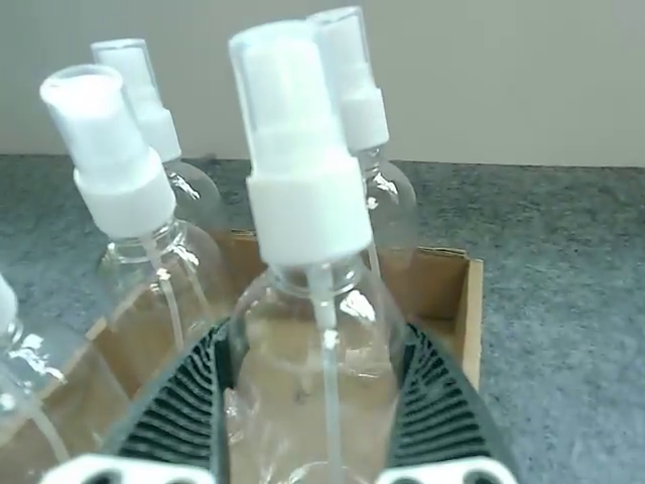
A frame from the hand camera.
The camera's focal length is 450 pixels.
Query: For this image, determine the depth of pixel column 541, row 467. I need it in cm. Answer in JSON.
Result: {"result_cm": 17}
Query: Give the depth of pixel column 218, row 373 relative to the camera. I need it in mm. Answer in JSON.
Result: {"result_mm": 103}
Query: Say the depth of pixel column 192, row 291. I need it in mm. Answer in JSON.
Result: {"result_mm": 145}
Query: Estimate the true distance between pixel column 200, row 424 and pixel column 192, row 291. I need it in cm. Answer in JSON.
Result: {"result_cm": 6}
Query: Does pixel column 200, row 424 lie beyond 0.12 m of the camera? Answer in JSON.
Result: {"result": false}
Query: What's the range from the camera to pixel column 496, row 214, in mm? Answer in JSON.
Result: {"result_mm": 297}
